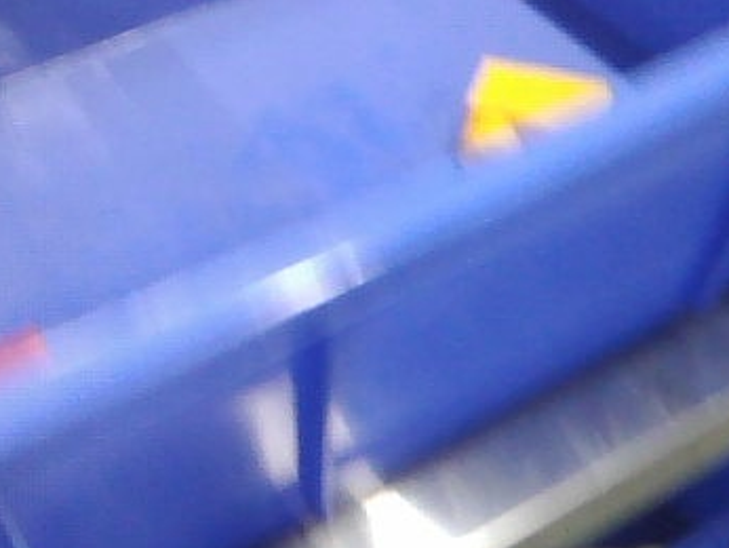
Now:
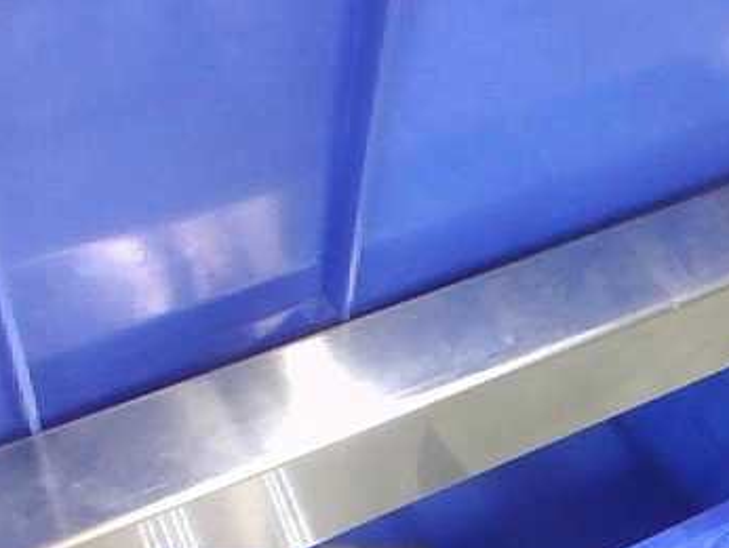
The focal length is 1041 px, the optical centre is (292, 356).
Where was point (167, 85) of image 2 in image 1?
[158, 438]
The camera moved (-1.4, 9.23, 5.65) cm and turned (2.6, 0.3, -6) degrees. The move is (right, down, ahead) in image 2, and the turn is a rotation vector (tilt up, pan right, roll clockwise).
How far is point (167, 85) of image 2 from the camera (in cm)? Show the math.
In image 1: (158, 438)
Lens distortion: small
With the camera's turn undone = (158, 438) rotated by (-2.6, -0.3, 6) degrees = (142, 471)
Shift in y = 471 - 85 = 386 px
Pixels from centre = 471 - 356 = 115 px
Depth = (focal length * move down - pixels from centre * move ahead) / shift = (1041 * 9.23 - 115 * 5.65) / 386 = (9608.43 - 649.75) / 386 = 8958.68 / 386 = 23.2 cm
